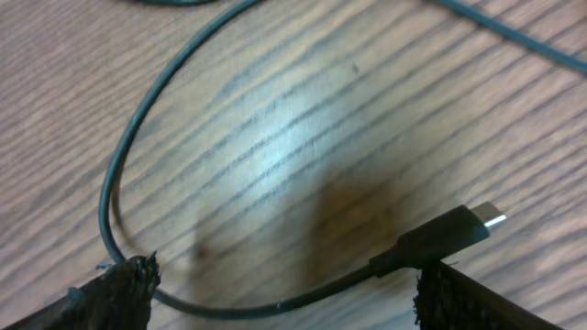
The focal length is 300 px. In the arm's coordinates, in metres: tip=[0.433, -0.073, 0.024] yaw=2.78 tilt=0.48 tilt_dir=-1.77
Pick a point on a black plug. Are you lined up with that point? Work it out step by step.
Black plug: at (455, 230)
Where the gripper would land: (297, 250)
Gap right in the picture ≈ 0.049 m
Gap up in the picture ≈ 0.015 m
Picture right, in the arm's axes = (cos(yaw), sin(yaw)) = (cos(2.78), sin(2.78)) = (-0.935, 0.354)
Picture up, in the arm's axes = (-sin(yaw), cos(yaw)) = (-0.354, -0.935)
Move = gap right × picture right + gap up × picture up = 0.049 × (-0.935, 0.354) + 0.015 × (-0.354, -0.935) = (-0.051, 0.003) m
Target = tip + move = (0.433, -0.073) + (-0.051, 0.003) = (0.382, -0.070) m
Distance to move = √((-0.051)² + 0.003²) = 0.051 m
Lined up (within 0.02 m)? 0.051 ≥ 0.02, so no
